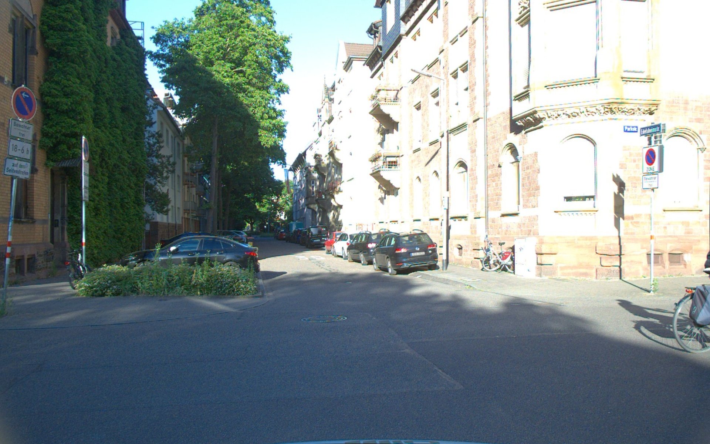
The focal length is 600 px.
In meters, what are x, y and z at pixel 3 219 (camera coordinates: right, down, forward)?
(-9.31, 0.04, 15.57)

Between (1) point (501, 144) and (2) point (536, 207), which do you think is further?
(1) point (501, 144)

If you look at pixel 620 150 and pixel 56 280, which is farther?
pixel 56 280

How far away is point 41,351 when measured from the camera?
739 centimetres

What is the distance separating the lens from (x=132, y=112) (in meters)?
30.7

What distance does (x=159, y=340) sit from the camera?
313 inches

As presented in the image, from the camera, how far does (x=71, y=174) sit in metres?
20.9

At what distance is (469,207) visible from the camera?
23.3 metres

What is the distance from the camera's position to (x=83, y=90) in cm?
1950

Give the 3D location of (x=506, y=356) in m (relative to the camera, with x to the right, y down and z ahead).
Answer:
(1.68, 1.51, 6.88)

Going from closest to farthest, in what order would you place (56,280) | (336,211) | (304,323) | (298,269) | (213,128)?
1. (304,323)
2. (56,280)
3. (298,269)
4. (213,128)
5. (336,211)

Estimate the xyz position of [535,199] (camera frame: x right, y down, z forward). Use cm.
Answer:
(533, -55, 1821)

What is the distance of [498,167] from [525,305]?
10293 millimetres

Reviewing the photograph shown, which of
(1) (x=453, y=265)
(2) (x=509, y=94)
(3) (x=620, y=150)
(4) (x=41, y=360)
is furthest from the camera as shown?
(1) (x=453, y=265)

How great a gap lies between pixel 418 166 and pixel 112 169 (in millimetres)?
14644

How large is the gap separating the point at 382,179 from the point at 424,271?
49.6 feet

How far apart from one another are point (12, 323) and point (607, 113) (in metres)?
15.0

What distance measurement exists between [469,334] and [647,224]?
35.8 feet

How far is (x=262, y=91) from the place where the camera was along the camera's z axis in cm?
3874

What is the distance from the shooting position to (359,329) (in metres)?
8.66

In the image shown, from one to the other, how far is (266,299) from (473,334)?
712cm

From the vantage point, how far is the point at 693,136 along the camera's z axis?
17286mm

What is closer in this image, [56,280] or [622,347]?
[622,347]
